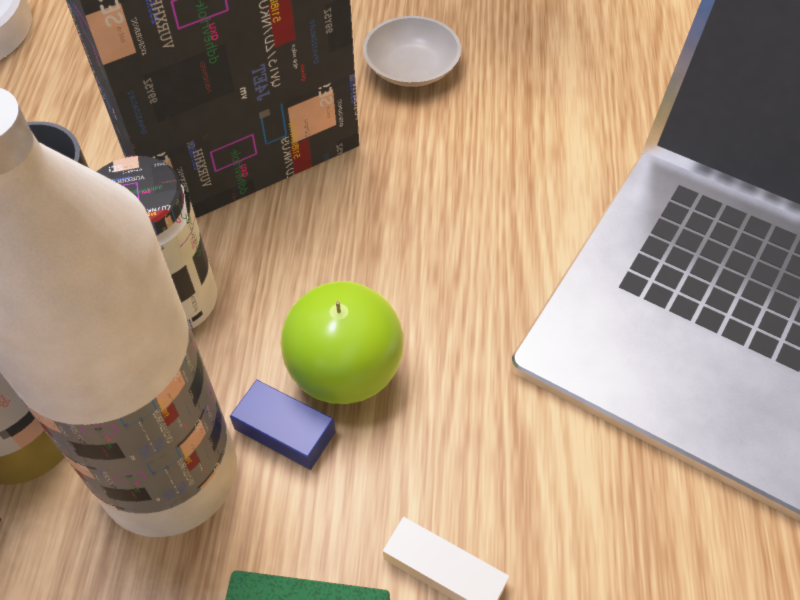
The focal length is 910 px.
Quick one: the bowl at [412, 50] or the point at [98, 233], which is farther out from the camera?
bowl at [412, 50]
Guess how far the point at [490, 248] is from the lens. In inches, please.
26.6
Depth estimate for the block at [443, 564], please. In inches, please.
20.8
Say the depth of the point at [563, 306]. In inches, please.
24.8
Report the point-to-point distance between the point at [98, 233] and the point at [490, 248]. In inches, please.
14.4
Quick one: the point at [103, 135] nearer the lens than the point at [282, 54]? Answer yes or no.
no
